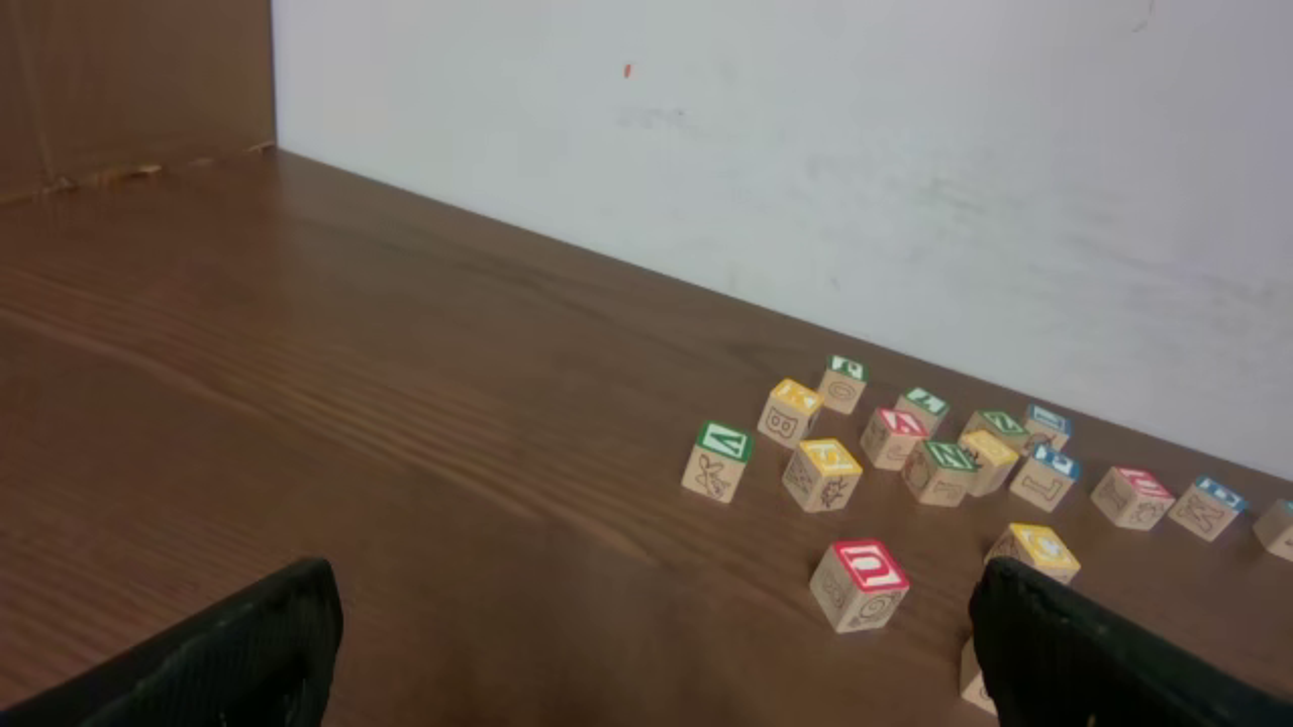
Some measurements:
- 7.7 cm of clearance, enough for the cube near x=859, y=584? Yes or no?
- Yes.
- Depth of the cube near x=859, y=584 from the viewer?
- 29.9 cm.
